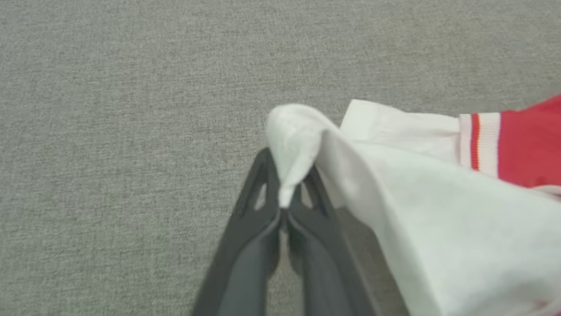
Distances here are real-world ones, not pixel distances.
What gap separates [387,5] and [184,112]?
136mm

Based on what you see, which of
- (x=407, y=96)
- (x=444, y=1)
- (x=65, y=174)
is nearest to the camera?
(x=65, y=174)

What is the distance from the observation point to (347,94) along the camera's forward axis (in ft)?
0.612

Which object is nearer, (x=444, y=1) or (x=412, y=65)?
(x=412, y=65)

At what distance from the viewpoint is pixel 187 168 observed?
162 mm

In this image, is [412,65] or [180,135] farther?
[412,65]

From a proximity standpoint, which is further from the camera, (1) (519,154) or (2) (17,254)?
(1) (519,154)

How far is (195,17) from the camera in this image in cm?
21.3

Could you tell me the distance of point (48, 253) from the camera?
14.3 centimetres

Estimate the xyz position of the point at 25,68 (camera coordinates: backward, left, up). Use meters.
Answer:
(-0.190, 0.130, 0.045)

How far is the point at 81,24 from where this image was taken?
208mm

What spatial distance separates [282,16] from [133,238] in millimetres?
143

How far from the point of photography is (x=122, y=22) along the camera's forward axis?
209mm

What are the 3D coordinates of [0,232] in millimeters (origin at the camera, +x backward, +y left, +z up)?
(-146, 108, -29)

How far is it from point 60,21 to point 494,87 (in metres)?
0.236

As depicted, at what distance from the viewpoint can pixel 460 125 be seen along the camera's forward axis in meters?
0.172

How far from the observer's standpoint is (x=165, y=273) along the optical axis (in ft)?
0.464

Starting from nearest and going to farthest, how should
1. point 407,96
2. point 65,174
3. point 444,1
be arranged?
point 65,174 < point 407,96 < point 444,1

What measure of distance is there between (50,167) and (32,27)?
99mm

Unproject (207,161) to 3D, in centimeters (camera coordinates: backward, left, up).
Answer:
(-16.4, 3.1, -0.1)

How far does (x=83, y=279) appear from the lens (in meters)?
0.139

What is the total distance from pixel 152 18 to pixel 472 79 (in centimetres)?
17.4

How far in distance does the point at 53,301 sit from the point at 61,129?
0.075 metres
